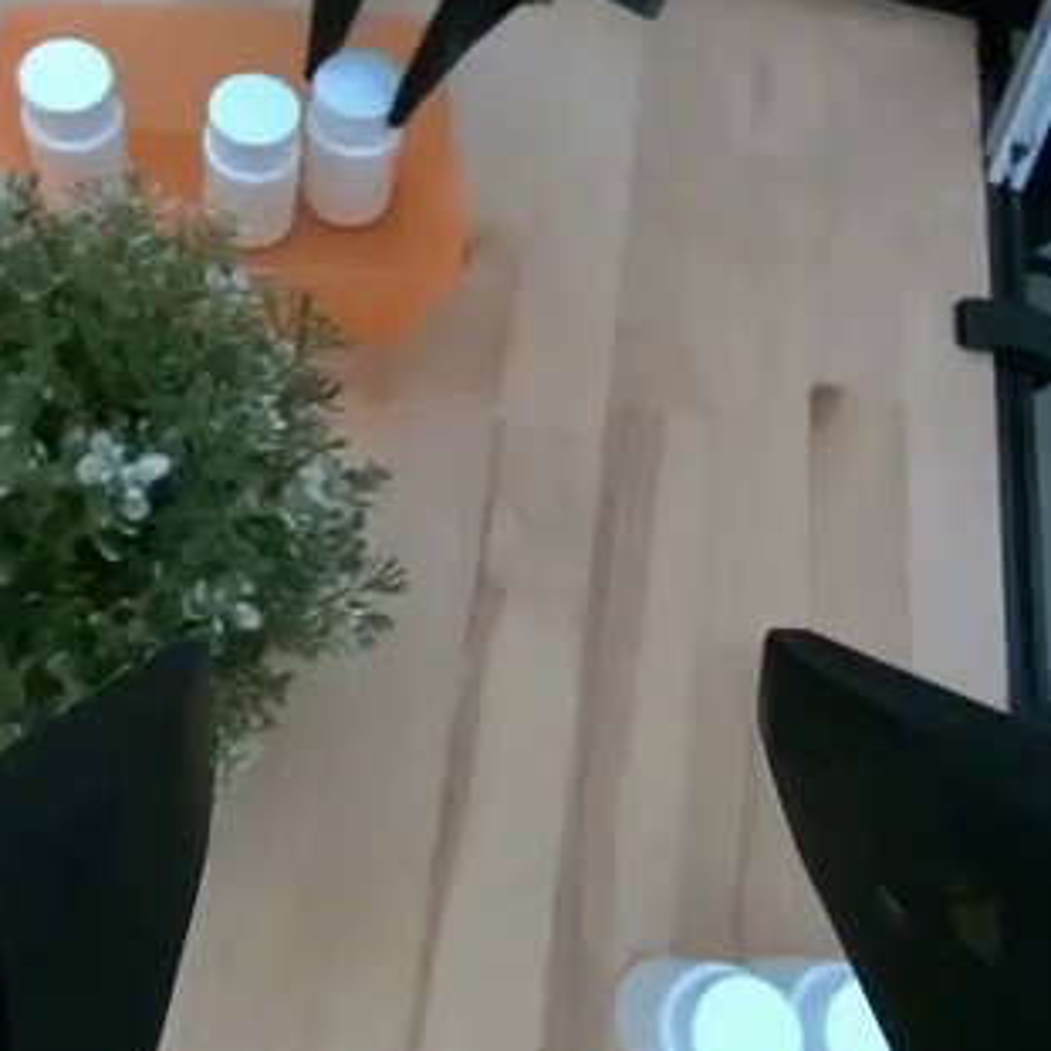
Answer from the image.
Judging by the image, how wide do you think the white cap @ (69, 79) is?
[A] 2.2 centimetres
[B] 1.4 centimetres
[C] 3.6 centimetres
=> [C] 3.6 centimetres
